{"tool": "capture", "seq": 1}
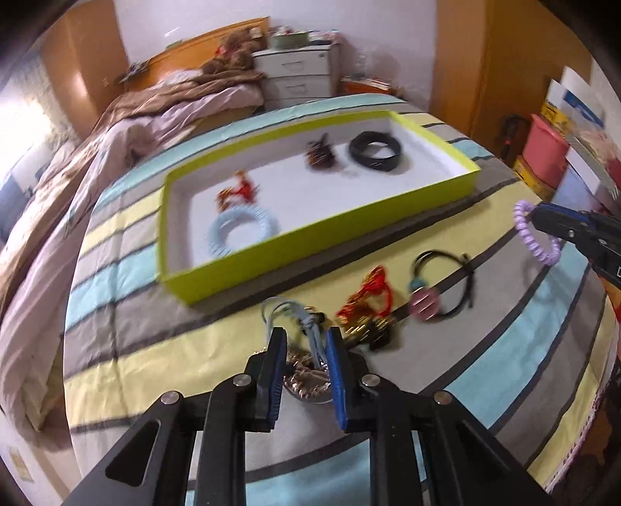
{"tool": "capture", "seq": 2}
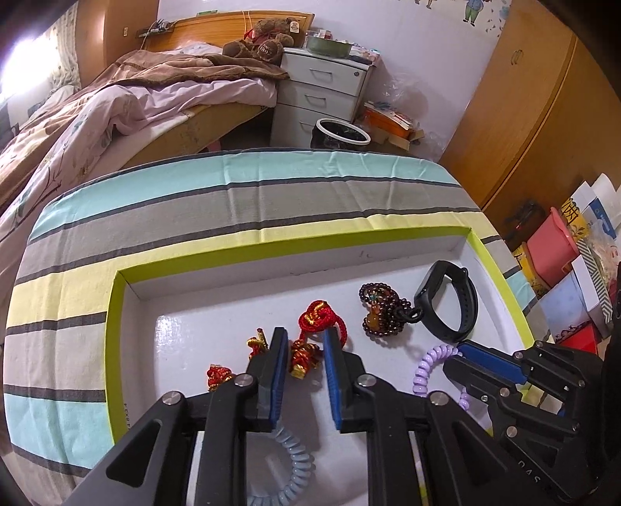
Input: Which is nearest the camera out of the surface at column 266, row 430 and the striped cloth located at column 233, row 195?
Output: the surface at column 266, row 430
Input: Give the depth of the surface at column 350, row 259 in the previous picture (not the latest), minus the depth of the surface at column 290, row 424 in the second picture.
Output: 5.9 centimeters
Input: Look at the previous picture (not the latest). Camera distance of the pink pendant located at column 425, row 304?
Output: 13.2 centimeters
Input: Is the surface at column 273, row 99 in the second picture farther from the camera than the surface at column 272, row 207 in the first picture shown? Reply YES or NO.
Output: YES
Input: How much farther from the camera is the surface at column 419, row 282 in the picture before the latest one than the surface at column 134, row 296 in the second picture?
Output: 2.7 centimeters
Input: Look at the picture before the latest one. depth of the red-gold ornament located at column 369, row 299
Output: 14.2 centimeters
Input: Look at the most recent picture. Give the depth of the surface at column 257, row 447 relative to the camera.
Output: 9.4 centimeters
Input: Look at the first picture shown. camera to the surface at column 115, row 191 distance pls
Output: 26.8 centimeters
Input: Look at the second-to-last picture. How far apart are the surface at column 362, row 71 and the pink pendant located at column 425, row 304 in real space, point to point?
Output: 162.9 centimeters
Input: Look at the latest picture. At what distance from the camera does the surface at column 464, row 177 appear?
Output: 89.1 centimeters
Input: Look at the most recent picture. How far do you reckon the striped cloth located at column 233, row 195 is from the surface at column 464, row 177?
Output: 114.1 centimeters
